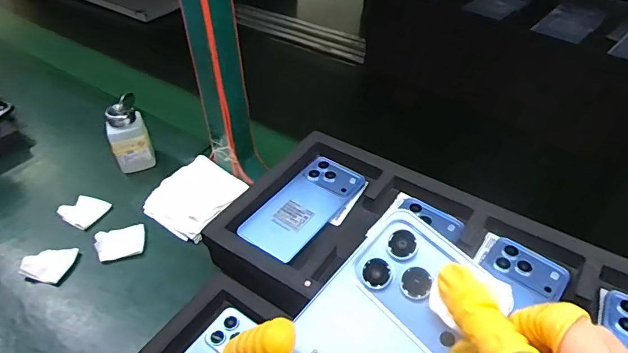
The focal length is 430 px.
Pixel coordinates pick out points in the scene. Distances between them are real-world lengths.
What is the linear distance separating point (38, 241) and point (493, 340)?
1.954ft

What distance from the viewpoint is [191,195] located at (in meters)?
0.62

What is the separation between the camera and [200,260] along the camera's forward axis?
54.4 cm

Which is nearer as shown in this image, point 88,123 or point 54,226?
point 54,226

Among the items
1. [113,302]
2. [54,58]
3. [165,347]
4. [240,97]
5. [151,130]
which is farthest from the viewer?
[54,58]

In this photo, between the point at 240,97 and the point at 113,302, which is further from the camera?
the point at 240,97

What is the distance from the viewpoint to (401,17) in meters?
0.78

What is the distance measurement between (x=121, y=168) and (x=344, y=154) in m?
0.35

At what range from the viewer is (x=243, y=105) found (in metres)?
0.58

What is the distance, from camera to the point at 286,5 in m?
1.57

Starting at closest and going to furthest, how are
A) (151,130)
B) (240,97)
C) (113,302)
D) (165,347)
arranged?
1. (165,347)
2. (113,302)
3. (240,97)
4. (151,130)

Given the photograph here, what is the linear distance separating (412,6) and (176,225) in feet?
1.82

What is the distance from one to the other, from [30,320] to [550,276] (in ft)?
1.87

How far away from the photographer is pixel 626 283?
0.42m

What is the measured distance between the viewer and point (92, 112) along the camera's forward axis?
84.4 centimetres

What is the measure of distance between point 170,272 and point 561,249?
45.1 centimetres

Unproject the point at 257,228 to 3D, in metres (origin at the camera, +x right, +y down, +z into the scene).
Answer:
(-0.064, 0.059, 0.482)

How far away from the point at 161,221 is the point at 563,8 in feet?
2.35

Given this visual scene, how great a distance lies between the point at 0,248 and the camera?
1.817ft

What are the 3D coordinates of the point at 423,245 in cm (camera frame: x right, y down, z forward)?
(5.6, 3.5, 21.8)

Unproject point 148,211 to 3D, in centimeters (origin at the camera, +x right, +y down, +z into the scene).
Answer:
(-23.5, 4.9, 60.2)

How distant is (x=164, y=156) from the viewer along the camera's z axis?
2.335 feet

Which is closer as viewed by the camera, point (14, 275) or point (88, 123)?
point (14, 275)
